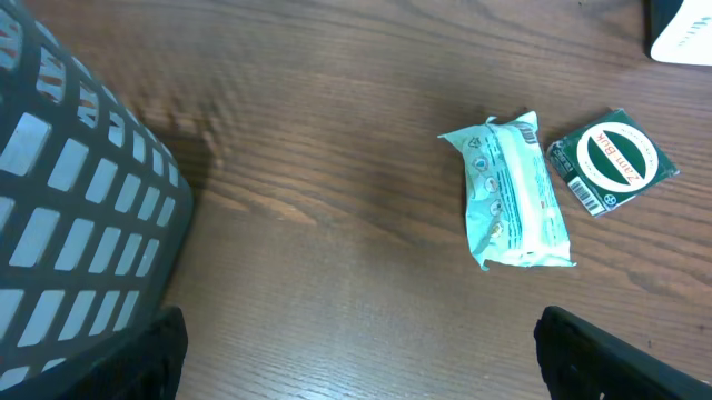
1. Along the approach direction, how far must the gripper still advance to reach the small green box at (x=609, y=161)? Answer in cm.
It's 18.1 centimetres.
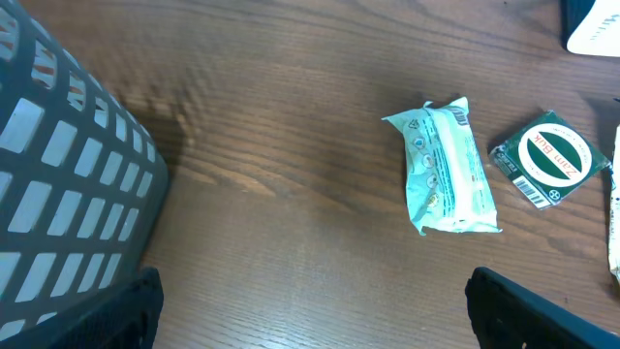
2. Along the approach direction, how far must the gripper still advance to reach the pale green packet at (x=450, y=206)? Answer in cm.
It's 14.0 centimetres.
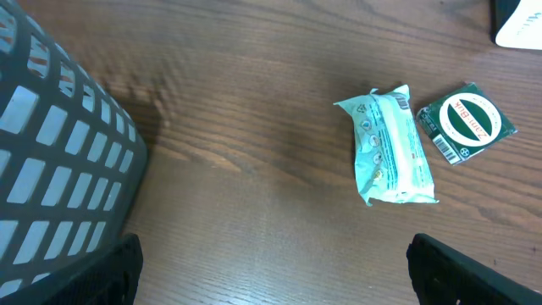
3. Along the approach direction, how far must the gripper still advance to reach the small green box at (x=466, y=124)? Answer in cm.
It's 18.0 centimetres.
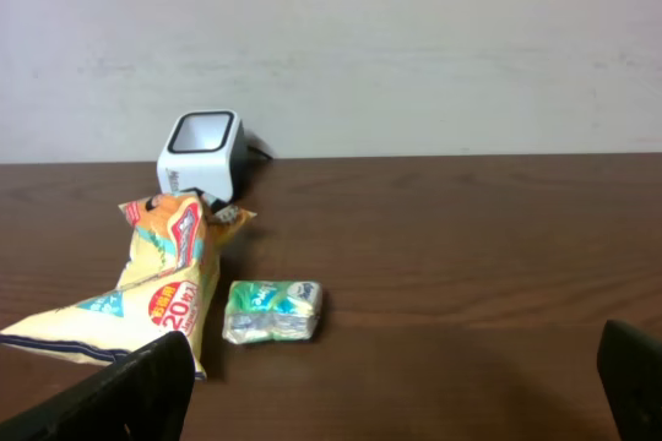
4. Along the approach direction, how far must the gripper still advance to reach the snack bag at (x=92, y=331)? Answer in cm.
It's 13.1 centimetres.
